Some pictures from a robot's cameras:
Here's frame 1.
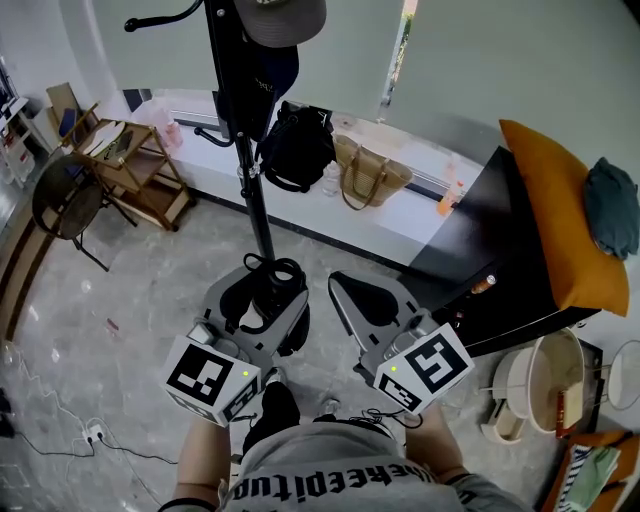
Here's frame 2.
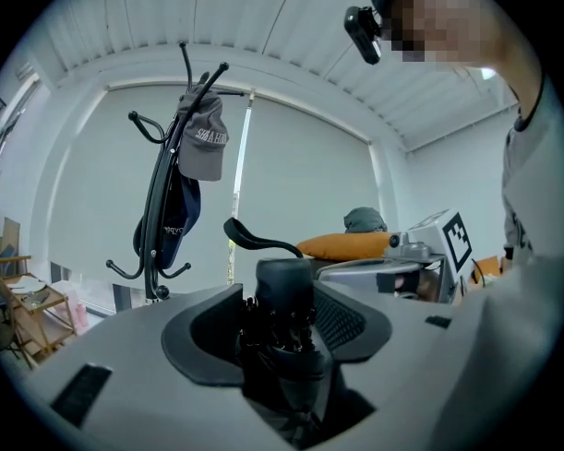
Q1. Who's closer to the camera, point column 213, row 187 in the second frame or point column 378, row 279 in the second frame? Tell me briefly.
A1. I'd say point column 378, row 279 in the second frame.

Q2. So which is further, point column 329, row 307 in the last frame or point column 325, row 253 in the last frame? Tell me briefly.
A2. Point column 325, row 253 in the last frame is the farther one.

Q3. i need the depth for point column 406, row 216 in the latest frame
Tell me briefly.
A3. Roughly 156.0 cm from the viewpoint.

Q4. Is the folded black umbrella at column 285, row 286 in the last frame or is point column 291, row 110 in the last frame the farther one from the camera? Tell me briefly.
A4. That's point column 291, row 110 in the last frame.

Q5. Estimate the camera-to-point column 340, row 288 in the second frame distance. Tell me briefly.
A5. 8.0 cm from the camera.

